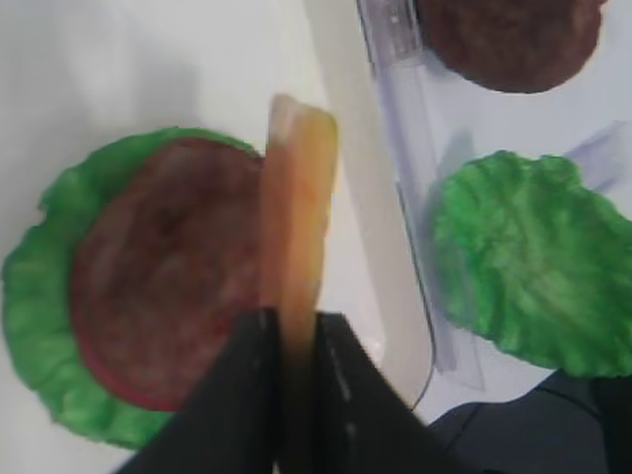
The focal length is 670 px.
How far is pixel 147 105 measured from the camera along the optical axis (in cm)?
24.9

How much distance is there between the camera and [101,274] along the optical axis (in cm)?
20.8

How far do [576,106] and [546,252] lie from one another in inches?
4.49

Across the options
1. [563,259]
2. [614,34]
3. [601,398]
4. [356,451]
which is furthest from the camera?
[601,398]

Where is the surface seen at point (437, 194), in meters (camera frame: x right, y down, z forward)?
(0.060, -0.021, 0.331)

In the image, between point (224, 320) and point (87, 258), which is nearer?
point (87, 258)

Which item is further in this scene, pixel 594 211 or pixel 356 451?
pixel 594 211

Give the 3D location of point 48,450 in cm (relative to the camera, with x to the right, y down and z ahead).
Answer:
(-10.0, 7.9, 25.3)

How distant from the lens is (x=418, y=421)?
0.084 meters

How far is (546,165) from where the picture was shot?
0.967ft

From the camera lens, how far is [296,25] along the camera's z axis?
10.82 inches

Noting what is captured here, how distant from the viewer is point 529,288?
332mm

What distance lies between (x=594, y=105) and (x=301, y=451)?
34.4cm

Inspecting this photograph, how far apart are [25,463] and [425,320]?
0.178 m

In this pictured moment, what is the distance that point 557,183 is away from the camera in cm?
29.3

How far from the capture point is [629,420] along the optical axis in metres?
0.478

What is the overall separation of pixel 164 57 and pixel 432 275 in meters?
0.169

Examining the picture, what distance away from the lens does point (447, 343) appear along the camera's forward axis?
1.132 ft

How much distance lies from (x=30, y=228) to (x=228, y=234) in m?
0.064

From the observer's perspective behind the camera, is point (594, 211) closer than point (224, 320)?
No

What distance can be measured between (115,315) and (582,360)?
227mm

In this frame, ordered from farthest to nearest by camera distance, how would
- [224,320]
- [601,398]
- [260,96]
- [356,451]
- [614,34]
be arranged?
[601,398]
[614,34]
[260,96]
[224,320]
[356,451]

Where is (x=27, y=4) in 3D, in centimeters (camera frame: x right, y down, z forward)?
(-9.9, -8.0, 22.2)
